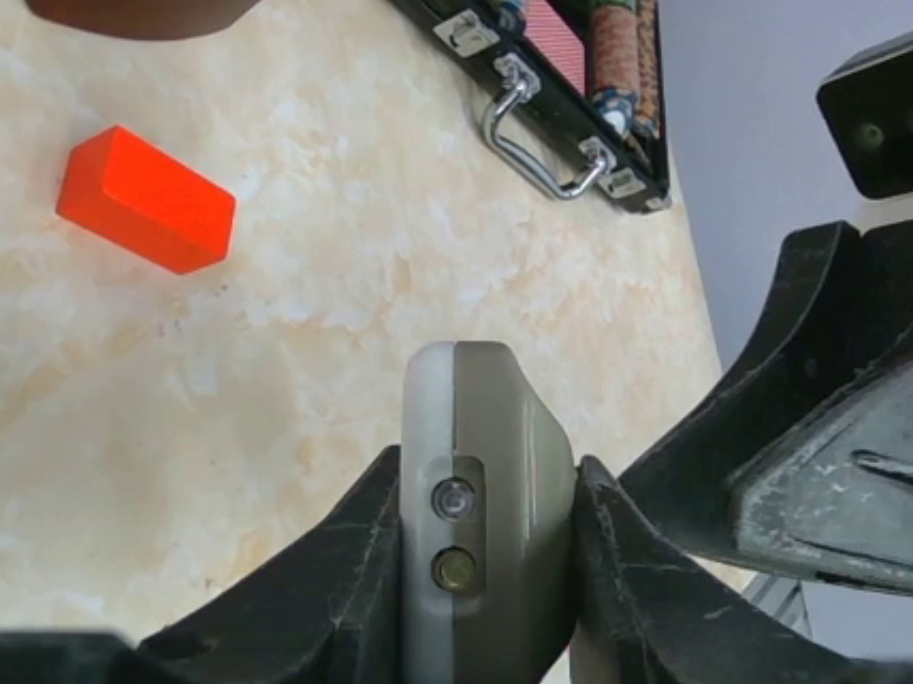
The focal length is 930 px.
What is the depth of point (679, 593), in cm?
8.8
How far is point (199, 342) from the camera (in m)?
0.333
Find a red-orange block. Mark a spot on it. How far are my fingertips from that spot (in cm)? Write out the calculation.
Where the fingertips would meet: at (491, 478), depth ≈ 14.9 cm
Red-orange block: at (148, 199), depth ≈ 29.4 cm
Ahead = object depth - fingertip depth = 29.4 - 14.9 = 14.5 cm
Right of the fingertips ≈ -10.9 cm
Down from the fingertips ≈ -7.0 cm
Distance = √(ahead² + right² + down²) = √(14.5² + (-10.9)² + (-7.0)²) = 19.4 cm
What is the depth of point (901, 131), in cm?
26.6
